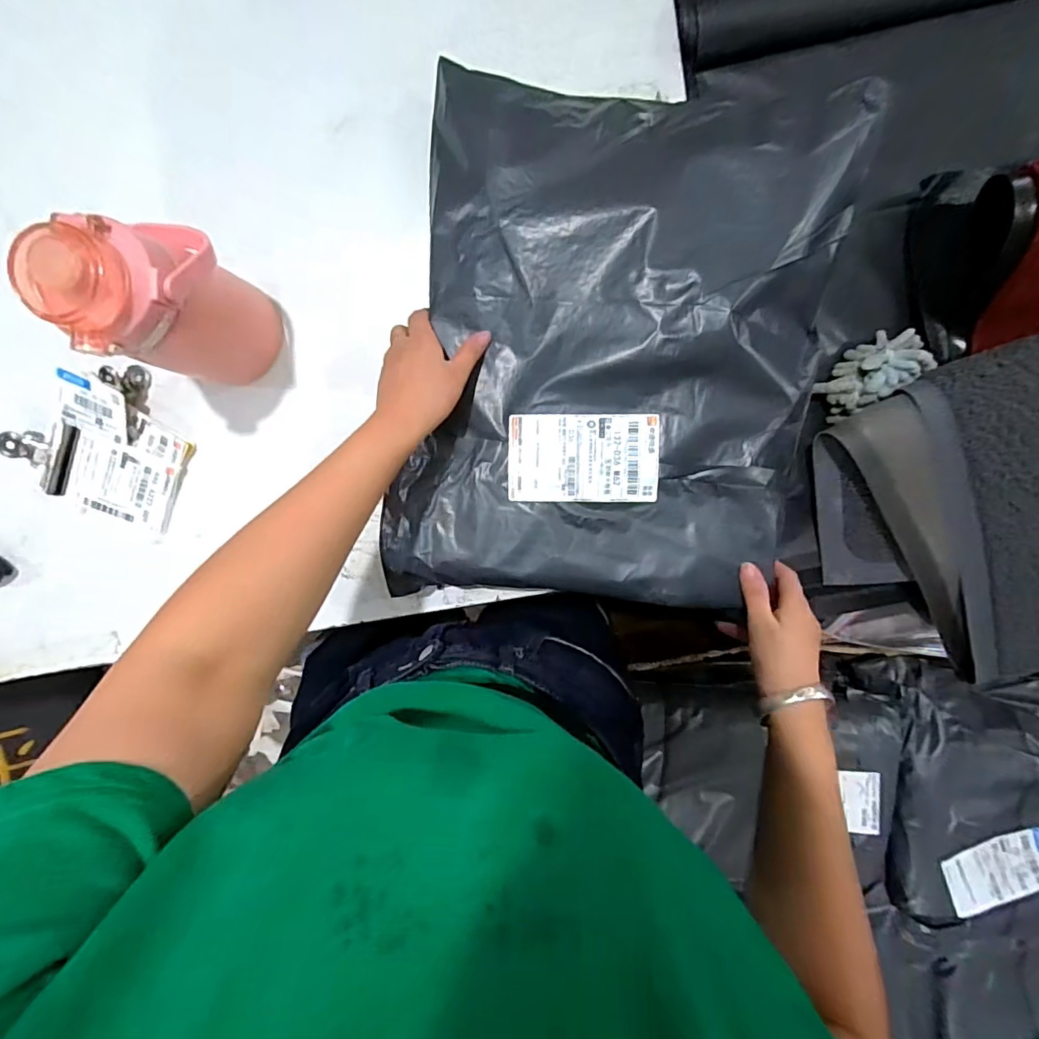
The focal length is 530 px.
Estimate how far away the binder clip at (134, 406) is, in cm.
52.4
